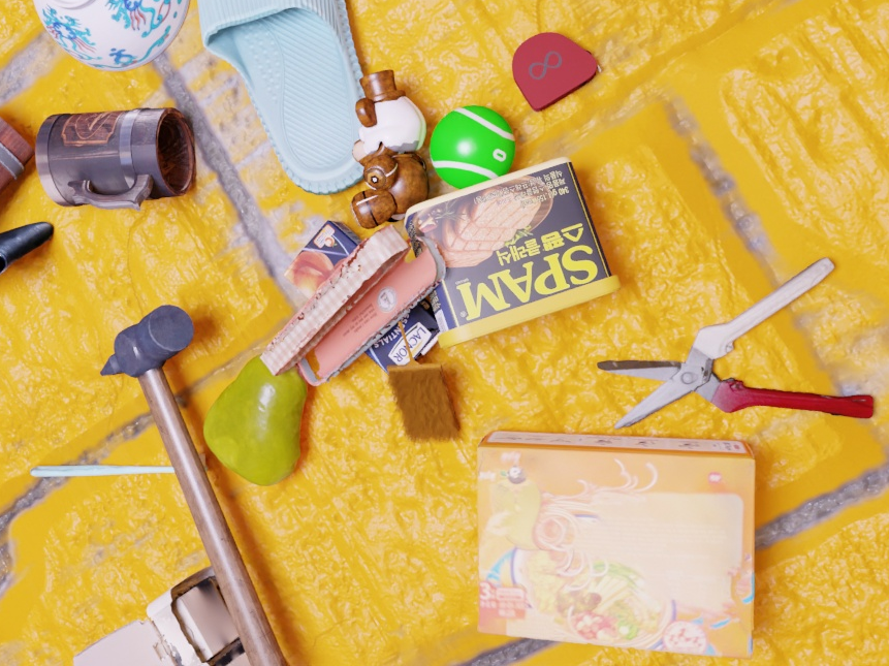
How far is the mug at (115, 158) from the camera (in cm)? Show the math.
Edges: (35, 165), (194, 153)
Actual span ~ 13.3 cm
Span in the image = sqrt((194 - 35)**2 + (165 - 153)**2) = 159 px
Focal length ~ 950 px
Depth = focal length * actual span / span in the image = 950 * 13.3 / 159 = 79.5 cm
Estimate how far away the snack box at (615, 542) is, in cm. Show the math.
Edges: (477, 547), (754, 546)
Actual span ~ 20.8 cm
Span in the image = sqrt((754 - 477)**2 + (547 - 546)**2) = 277 px
Depth = focal length * actual span / span in the image = 950 * 20.8 / 277 = 71.3 cm
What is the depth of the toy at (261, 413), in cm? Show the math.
Edges: (258, 356), (258, 485)
Actual span ~ 10.8 cm
Span in the image = 485 - 356 = 129 px
Depth = focal length * actual span / span in the image = 950 * 10.8 / 129 = 79.5 cm
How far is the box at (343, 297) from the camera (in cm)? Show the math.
Edges: (405, 240), (271, 375)
Actual span ~ 14.2 cm
Span in the image = sqrt((405 - 271)**2 + (375 - 240)**2) = 190 px
Depth = focal length * actual span / span in the image = 950 * 14.2 / 190 = 71.0 cm
